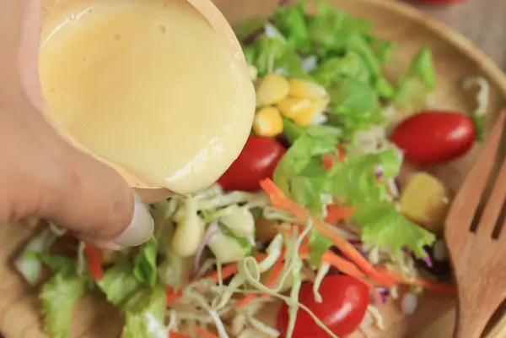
Please tell me the depth of the red cherry tomato at column 434, row 137 as seen from the camera. Answer in mm. Leave out the unit.
338
What's the depth to the green lettuce leaf at column 309, row 177 in mm? Leave out the unit.
321
Tell me the distance from the camera to the shredded purple cabbage at column 203, row 245. Answer in mm. Leave out the unit.
316
Determine whether the shredded carrot at column 322, row 229 is positioned at a distance of less than 240 millimeters from the camera.
No
